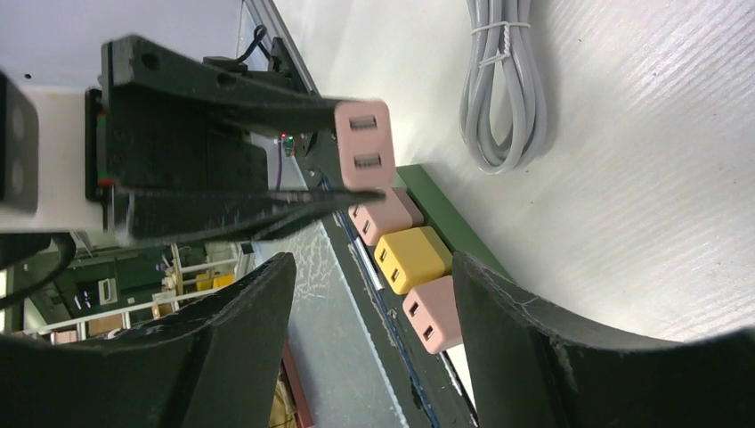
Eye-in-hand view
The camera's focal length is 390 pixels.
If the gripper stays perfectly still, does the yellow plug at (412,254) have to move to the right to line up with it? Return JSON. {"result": false}
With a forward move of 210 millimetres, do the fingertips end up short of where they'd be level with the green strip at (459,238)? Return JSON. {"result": false}
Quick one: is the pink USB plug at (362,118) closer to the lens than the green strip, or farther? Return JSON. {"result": "closer"}
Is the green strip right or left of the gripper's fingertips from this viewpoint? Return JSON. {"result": "right"}
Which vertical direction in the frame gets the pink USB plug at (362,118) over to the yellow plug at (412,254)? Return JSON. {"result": "down"}
